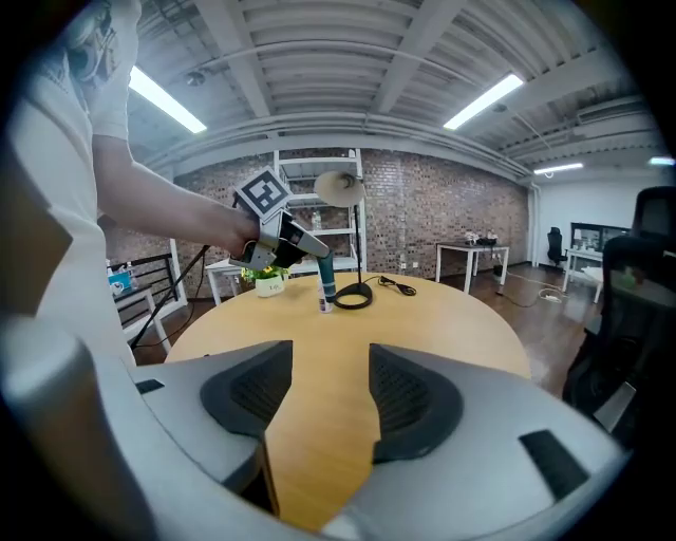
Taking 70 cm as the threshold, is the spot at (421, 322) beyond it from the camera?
Nope.

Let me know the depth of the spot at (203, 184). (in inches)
Roughly 83.1 in.

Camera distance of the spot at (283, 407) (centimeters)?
Roughly 19.1 cm.

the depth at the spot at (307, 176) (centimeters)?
Roughly 221.0 cm.

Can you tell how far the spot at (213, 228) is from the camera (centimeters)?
Roughly 20.9 cm.

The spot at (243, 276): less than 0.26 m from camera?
Nope.

